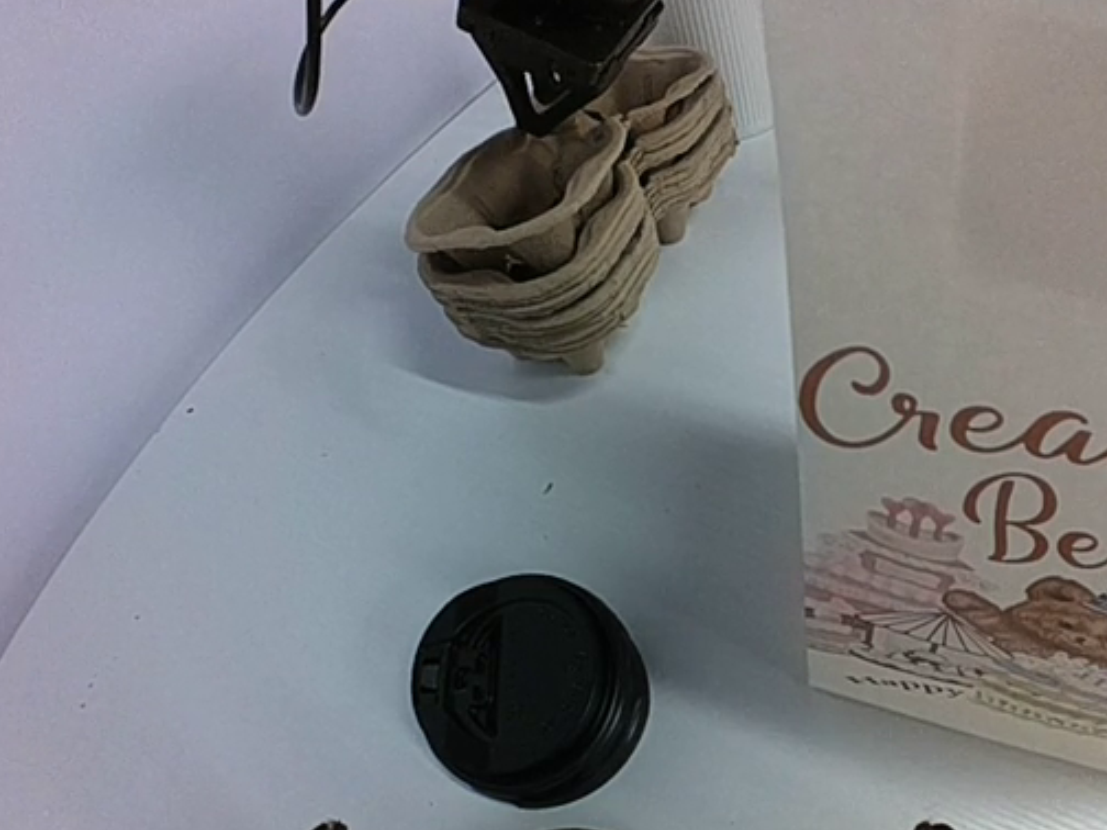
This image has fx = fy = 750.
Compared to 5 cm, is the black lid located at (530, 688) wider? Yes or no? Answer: yes
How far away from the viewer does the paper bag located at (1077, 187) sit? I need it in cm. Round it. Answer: 8 cm
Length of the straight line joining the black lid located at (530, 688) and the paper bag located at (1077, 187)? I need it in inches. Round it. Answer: 10 in
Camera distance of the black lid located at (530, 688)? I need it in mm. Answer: 270 mm
